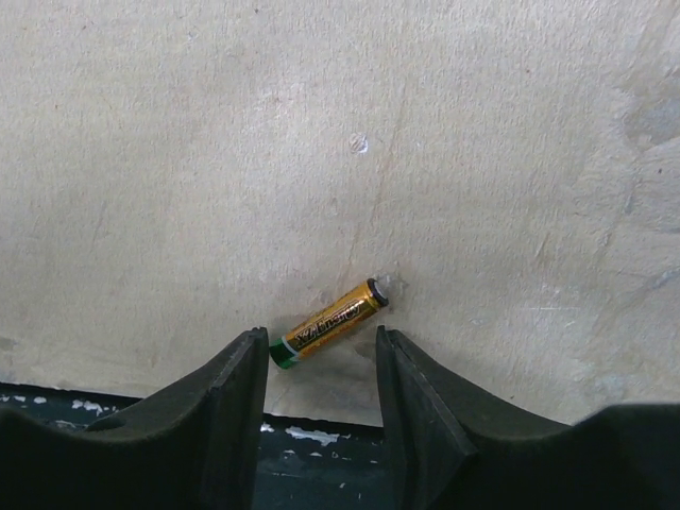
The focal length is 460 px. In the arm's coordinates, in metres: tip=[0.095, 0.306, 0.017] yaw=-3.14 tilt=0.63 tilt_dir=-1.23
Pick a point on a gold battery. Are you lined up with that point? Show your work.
Gold battery: at (364, 300)
Spot straight below the gripper: (324, 339)
Offset right in the image ~ 0.013 m
Offset up in the image ~ 0.014 m
Image right, in the arm's axes = (cos(yaw), sin(yaw)) = (cos(-3.14), sin(-3.14)) = (-1.000, -0.002)
Image up, in the arm's axes = (-sin(yaw), cos(yaw)) = (0.002, -1.000)
Move = offset right * image right + offset up * image up = 0.013 * (-1.000, -0.002) + 0.014 * (0.002, -1.000) = (-0.013, -0.014) m
Goal = tip + move = (0.095, 0.306) + (-0.013, -0.014) = (0.082, 0.292) m
Distance to move = sqrt((-0.013)**2 + (-0.014)**2) = 0.019 m
Lined up (within 0.02 m)? 0.019 < 0.02, so yes
